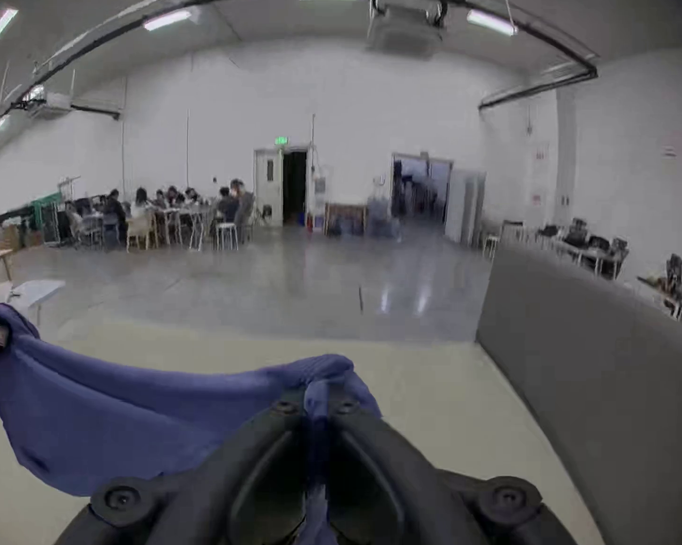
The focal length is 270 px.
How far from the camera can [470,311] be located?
3.049 m

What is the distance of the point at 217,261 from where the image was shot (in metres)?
4.149

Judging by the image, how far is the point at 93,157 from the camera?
574.2 cm

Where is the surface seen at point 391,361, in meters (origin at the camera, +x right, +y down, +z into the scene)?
(0.204, 0.353, 1.018)

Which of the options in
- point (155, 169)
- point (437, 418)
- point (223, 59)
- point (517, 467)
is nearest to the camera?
point (517, 467)

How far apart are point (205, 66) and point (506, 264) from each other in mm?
8483

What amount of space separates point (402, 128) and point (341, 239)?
136.91 inches

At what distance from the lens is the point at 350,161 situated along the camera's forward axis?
6.641 metres

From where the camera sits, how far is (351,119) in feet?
20.604

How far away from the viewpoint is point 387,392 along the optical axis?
2.807 ft

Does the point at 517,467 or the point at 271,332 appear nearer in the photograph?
the point at 517,467

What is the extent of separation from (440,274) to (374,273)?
1.158 metres

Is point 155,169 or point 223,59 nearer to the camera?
point 223,59

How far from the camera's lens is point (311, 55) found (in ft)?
18.327

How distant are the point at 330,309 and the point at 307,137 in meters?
5.267

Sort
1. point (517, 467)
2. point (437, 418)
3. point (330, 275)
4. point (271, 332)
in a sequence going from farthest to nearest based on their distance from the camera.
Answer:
point (330, 275), point (271, 332), point (437, 418), point (517, 467)

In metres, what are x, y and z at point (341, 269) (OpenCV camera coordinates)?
(0.005, -0.044, 4.164)

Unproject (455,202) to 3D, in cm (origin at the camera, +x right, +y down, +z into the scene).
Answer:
(297.2, -180.9, 644.2)

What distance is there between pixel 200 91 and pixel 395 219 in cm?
645.7

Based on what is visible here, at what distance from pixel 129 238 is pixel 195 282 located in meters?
2.767

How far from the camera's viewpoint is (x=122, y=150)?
19.384ft

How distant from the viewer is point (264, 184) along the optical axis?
671.7cm

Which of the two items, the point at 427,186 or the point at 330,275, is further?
the point at 427,186
